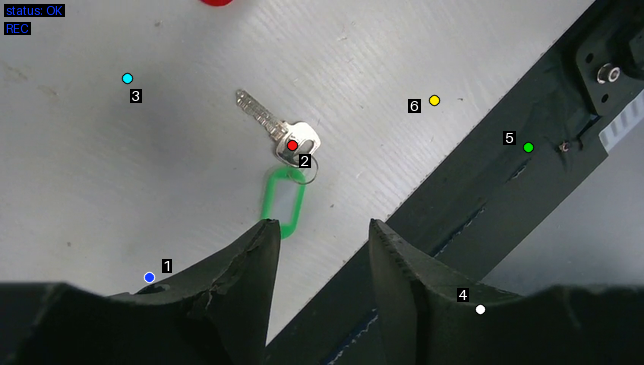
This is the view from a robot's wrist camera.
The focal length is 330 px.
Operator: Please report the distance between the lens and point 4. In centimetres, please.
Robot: 4.3
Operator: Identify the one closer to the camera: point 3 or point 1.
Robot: point 3
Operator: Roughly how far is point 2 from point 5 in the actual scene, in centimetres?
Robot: 17.4
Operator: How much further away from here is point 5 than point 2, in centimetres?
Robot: 5.5
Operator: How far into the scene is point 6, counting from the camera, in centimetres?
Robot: 19.7
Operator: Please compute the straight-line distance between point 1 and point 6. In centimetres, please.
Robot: 19.6
